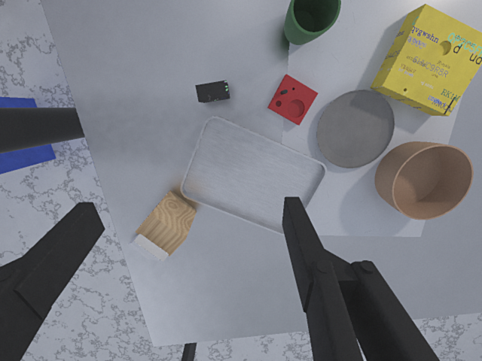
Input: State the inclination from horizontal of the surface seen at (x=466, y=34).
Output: about 0 deg
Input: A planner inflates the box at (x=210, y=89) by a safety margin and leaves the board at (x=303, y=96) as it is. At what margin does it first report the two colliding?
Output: about 6.4 cm
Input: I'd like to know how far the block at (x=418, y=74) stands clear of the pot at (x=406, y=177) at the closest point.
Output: about 4.3 cm
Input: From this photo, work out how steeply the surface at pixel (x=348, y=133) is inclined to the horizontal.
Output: about 0 deg
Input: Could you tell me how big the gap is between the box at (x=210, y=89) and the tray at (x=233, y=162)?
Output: about 2.3 cm
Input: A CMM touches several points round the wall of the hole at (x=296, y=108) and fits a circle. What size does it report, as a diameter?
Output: about 2.9 cm
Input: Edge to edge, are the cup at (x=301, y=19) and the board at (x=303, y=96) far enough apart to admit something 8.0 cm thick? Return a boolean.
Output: false
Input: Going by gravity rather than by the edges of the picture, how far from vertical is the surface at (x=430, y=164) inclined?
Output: about 90 deg
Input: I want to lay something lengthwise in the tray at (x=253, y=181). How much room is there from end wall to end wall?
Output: about 22.3 cm
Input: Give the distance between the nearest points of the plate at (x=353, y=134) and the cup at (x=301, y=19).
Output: about 9.5 cm
